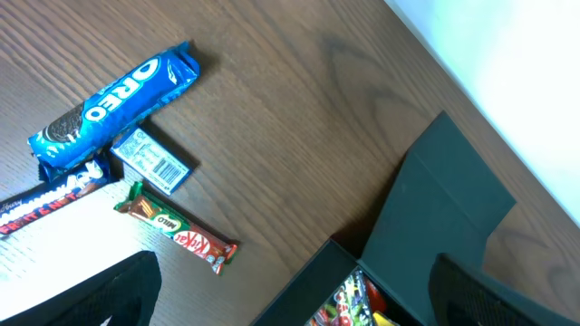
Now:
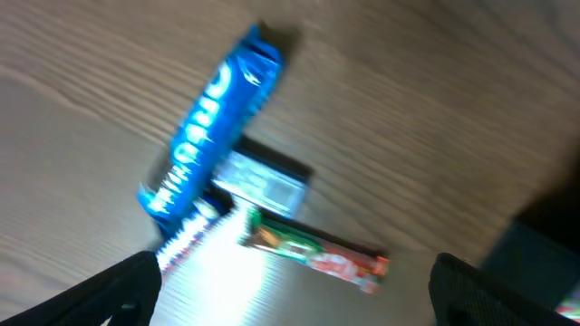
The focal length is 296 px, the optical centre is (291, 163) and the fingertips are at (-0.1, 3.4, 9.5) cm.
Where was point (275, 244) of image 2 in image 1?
[150, 214]
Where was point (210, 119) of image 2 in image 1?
[128, 95]
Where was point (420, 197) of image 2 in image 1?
[274, 205]
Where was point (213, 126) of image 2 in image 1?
[128, 100]
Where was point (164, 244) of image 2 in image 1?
[40, 194]
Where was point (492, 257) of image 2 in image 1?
[311, 261]
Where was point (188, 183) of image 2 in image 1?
[88, 140]
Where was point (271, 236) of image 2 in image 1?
[148, 207]
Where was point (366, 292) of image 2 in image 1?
[216, 272]
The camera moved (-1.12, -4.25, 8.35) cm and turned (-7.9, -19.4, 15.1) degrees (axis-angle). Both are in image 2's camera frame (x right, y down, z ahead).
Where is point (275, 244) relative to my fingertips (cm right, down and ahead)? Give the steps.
In image 1: (150, 214)
Lens distortion: small
Without the rotation = (150, 214) rotated by (7.9, 19.4, -15.1) degrees = (271, 189)
Shift in y = 189 - 244 = -55 px
Pixels from centre = 189 - 163 = 26 px
Depth = (focal length * move down - pixels from centre * move ahead) / shift = (296 * (-4.25) - 26 * 8.35) / (-55) = (-1258 - 217.1) / (-55) = -1475.1 / (-55) = 26.8 cm
Right of the camera = (x - centre x) * depth / focal length = (275 - 291) * 26.8 / 296 = -1.4 cm
Down from the camera = (y - centre y) * depth / focal length = (244 - 163) * 26.8 / 296 = 7.3 cm
Offset = (right, down, depth) - fingertips = (-1.4, 7.3, 26.8) - (-0.1, 3.4, 9.5) = (-1.3, 3.9, 17.3) cm
Between the fingers? no
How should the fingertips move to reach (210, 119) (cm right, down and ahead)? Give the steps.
In image 1: (128, 95)
Lens distortion: small
Without the rotation = (128, 95) rotated by (7.9, 19.4, -15.1) degrees = (223, 91)
Shift in y = 91 - 119 = -28 px
Pixels from centre = 91 - 163 = -72 px
Depth = (focal length * move down - pixels from centre * move ahead) / shift = (296 * (-4.25) - (-72) * 8.35) / (-28) = (-1258 - (-601.2)) / (-28) = -656.8 / (-28) = 23.5 cm
Right of the camera = (x - centre x) * depth / focal length = (210 - 291) * 23.5 / 296 = -6.4 cm
Down from the camera = (y - centre y) * depth / focal length = (119 - 163) * 23.5 / 296 = -3.5 cm
Offset = (right, down, depth) - fingertips = (-6.4, -3.5, 23.5) - (-0.1, 3.4, 9.5) = (-6.3, -6.9, 14.0) cm
Between the fingers? no
